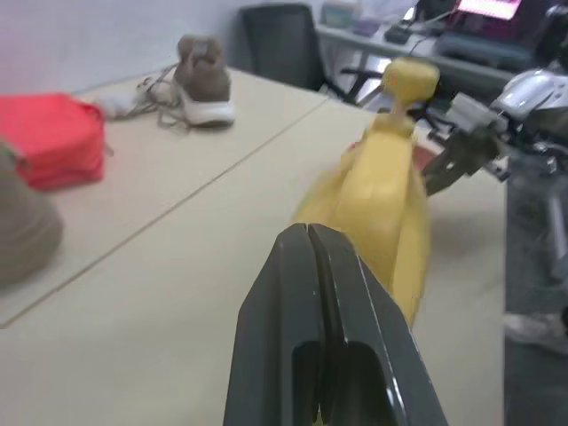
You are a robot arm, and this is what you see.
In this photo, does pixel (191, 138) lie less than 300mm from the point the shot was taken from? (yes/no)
No.
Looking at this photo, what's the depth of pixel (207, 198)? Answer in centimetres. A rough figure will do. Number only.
42
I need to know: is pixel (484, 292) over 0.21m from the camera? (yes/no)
Yes.
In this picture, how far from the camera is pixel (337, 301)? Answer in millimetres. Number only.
62
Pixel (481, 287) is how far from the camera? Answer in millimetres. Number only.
373
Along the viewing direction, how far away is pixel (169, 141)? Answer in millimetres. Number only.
521
